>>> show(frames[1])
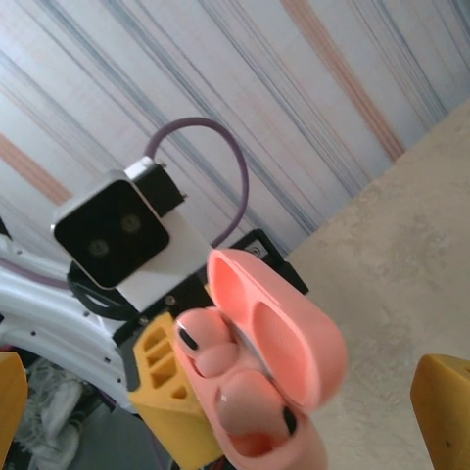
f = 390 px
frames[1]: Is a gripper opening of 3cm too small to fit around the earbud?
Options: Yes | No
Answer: No
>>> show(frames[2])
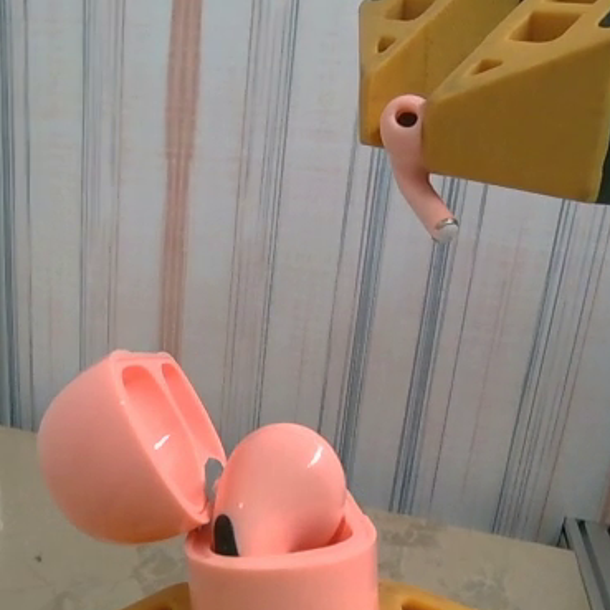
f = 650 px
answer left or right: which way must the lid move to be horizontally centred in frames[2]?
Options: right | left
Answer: right
